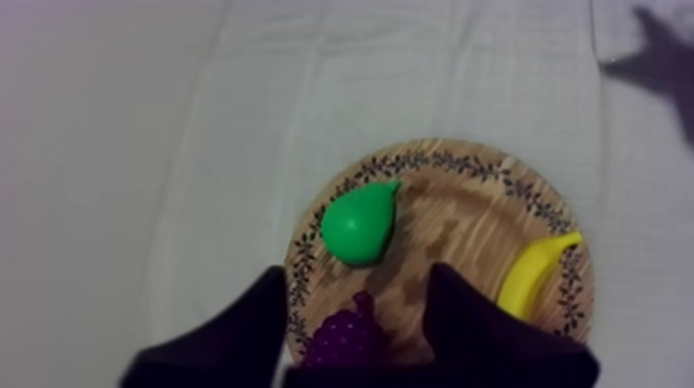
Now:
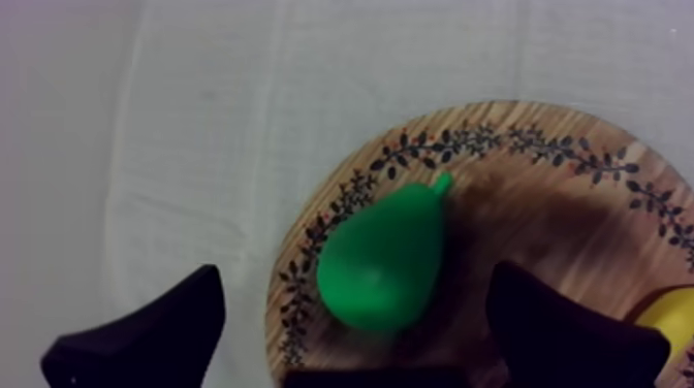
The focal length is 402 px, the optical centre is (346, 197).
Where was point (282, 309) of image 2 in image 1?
[294, 265]
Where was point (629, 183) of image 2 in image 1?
[505, 180]
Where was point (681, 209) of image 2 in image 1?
[540, 194]
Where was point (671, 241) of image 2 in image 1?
[535, 214]
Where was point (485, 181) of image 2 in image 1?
[419, 183]
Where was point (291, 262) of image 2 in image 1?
[303, 234]
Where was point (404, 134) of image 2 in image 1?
[374, 158]
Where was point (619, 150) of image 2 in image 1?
[497, 162]
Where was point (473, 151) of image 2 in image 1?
[412, 166]
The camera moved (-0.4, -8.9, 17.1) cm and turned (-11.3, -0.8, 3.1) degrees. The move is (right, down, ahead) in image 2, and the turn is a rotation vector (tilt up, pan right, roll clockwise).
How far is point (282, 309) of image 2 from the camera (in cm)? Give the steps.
Match in image 1: (294, 265)
Lens distortion: small
Without the rotation = (294, 265) rotated by (11.3, 0.8, -3.1) degrees = (302, 188)
Parallax in y = 188 - 309 = -121 px
Pixels from centre = 188 - 197 = -9 px
Depth = (focal length * move down - pixels from centre * move ahead) / parallax = (402 * (-8.9) - (-9) * 17.1) / (-121) = (-3577.8 - (-153.9)) / (-121) = -3423.9 / (-121) = 28.3 cm
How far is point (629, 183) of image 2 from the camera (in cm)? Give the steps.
Match in image 1: (505, 180)
Lens distortion: too large to triangulate
Depth ~ 18.6 cm
